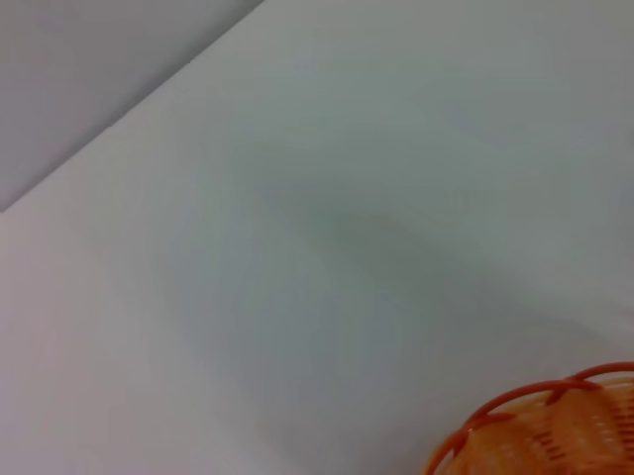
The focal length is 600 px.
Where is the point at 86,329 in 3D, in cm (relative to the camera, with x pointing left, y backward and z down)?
(9.9, -26.8, 3.9)

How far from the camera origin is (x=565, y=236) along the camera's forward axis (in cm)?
28.3

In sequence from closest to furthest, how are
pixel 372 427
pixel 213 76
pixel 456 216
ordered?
pixel 372 427 < pixel 456 216 < pixel 213 76

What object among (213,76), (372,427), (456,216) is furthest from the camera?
(213,76)

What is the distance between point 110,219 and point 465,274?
17.2 centimetres

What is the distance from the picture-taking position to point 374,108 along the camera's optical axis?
33.1cm

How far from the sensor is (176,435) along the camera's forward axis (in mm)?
242

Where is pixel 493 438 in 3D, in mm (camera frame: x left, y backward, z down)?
(-61, -202, 66)

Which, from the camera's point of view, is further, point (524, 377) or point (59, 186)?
point (59, 186)

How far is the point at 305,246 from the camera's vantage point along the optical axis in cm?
28.6

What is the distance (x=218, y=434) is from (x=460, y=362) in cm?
10.3

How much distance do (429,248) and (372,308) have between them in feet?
0.135

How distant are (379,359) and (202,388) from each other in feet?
0.246

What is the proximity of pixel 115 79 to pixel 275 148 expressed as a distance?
0.094 m

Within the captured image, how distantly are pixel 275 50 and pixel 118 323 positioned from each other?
18.6 cm

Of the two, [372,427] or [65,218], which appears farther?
[65,218]

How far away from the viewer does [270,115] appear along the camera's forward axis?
332 millimetres

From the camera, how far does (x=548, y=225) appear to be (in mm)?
287

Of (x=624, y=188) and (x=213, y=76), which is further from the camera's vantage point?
(x=213, y=76)

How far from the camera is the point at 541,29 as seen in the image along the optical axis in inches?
14.16

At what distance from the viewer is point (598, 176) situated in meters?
0.301

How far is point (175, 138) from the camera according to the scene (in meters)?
0.326

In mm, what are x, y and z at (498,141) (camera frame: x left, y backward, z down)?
(-98, -315, -52)
